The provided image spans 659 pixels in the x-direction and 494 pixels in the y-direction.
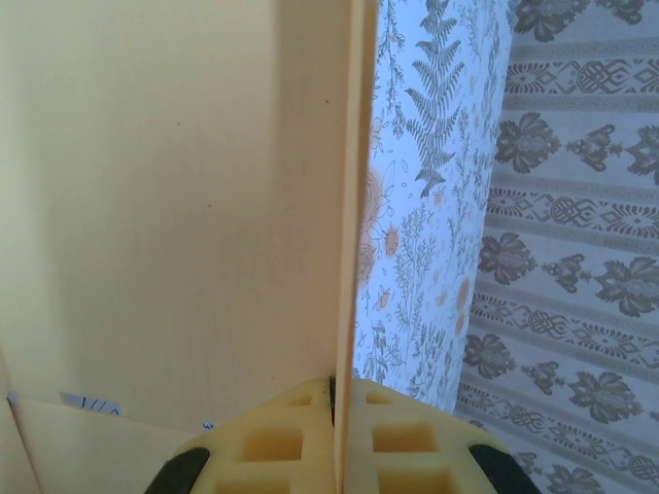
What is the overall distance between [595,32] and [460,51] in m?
0.194

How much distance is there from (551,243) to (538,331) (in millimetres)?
115

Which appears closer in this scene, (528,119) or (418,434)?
(418,434)

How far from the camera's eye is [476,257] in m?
0.478

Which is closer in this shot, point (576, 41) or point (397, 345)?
point (397, 345)

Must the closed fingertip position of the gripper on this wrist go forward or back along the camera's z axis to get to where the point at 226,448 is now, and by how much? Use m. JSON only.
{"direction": "back", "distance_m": 0.031}

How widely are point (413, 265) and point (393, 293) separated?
0.035m

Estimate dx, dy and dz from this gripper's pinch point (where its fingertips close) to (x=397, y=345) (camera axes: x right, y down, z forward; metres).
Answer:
(0.055, 0.049, 0.254)

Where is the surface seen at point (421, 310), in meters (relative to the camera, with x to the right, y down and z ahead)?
(0.083, 0.059, 0.374)

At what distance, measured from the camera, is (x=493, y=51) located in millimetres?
382

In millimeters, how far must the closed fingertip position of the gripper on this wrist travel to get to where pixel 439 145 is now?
274

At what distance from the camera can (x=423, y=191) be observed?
321 millimetres

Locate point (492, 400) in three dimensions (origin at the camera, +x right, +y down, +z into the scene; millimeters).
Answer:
(224, 215, 557)

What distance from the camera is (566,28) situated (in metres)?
0.418

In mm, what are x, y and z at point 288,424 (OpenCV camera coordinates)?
(-8, 31, 70)

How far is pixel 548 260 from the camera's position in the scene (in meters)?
0.477

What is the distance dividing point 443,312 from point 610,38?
323 mm

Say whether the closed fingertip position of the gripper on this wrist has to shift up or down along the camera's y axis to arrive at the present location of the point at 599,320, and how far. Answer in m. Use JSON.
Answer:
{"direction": "down", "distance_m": 0.049}

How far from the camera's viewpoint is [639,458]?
462 mm

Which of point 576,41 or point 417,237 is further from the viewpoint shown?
point 576,41

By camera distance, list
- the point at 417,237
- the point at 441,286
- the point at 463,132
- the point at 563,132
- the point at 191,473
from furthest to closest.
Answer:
the point at 563,132 > the point at 441,286 > the point at 463,132 > the point at 417,237 > the point at 191,473

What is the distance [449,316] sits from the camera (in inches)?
17.54

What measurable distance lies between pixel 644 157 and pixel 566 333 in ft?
0.700

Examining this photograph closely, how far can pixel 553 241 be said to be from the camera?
469 millimetres

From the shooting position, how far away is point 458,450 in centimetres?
6.1

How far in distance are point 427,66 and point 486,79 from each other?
0.132 meters

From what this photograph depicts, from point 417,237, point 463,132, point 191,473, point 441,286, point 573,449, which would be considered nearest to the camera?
point 191,473
